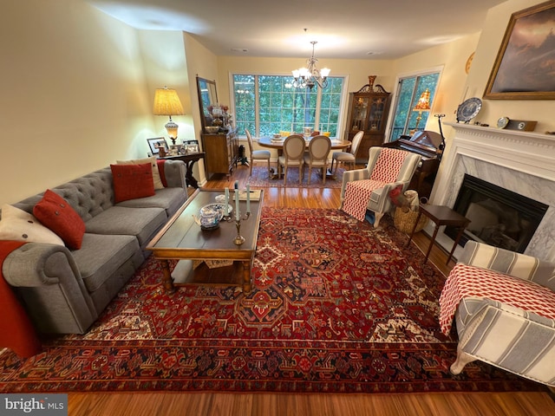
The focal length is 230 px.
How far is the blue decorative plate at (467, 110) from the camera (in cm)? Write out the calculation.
Edges: (456, 120), (481, 99)
Real size ≈ 33.0 cm
Apparent size = √((481 − 456)² + (120 − 99)²) = 33 px
Depth = focal length × real size ÷ apparent size = 230 × 33.0 ÷ 33 = 230.0 cm
